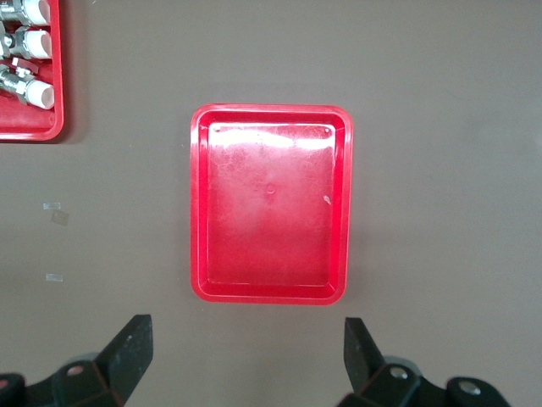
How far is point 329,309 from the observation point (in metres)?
0.590

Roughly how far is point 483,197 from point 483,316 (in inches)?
8.52

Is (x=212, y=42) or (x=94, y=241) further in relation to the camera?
(x=94, y=241)

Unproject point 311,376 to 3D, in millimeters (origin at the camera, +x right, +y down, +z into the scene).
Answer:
(70, 318, 603)

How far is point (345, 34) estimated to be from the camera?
0.546 metres

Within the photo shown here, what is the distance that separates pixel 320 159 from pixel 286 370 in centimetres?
38.8

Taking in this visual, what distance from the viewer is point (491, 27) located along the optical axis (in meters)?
0.540

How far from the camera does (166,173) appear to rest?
1.884 feet

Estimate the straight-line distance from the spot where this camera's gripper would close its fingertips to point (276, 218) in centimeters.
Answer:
41.3

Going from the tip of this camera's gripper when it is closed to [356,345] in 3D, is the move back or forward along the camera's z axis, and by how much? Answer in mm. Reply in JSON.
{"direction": "back", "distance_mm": 37}

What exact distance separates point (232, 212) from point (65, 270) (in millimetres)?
327

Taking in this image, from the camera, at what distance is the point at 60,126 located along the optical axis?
0.539 metres

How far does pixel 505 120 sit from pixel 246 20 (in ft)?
1.546

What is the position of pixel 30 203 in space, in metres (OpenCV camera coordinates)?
(-0.438, -0.002, 0.584)

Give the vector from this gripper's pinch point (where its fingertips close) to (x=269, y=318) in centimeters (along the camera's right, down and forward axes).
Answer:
(0.4, 14.6, 43.0)

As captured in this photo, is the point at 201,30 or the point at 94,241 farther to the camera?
the point at 94,241

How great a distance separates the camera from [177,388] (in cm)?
61.1

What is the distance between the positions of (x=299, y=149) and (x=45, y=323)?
567 millimetres

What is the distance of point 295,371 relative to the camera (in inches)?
23.72

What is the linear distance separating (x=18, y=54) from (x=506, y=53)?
80.1 centimetres

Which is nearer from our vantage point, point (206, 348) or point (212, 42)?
point (212, 42)

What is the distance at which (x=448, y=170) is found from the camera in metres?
0.563

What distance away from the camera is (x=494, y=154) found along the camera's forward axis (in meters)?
0.559

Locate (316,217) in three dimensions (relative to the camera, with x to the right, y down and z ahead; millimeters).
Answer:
(75, 22, 574)

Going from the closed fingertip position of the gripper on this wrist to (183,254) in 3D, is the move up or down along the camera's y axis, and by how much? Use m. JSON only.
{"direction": "down", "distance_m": 0.030}
